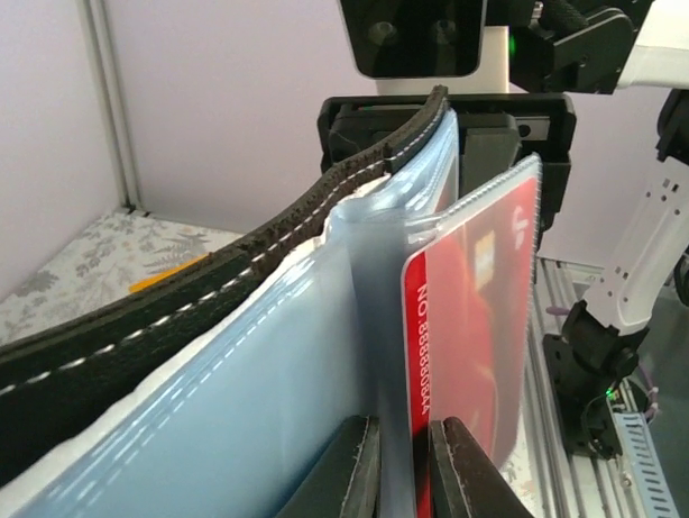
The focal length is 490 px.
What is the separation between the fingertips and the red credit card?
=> About 35 millimetres from the red credit card.
